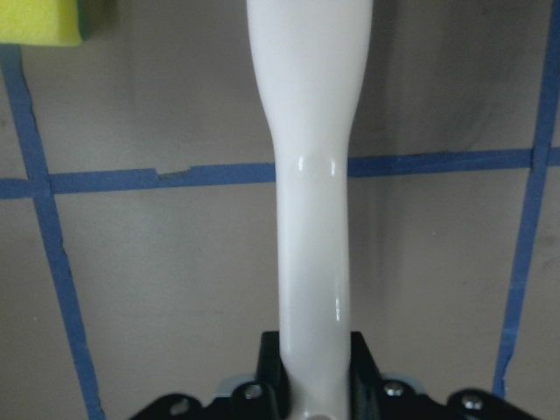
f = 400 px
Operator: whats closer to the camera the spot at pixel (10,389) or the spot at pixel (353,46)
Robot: spot at pixel (353,46)
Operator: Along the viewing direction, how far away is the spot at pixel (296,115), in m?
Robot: 0.132
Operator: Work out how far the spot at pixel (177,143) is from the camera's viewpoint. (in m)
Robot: 0.190
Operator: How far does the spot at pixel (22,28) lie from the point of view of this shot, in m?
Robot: 0.145
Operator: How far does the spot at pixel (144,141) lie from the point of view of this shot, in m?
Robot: 0.188
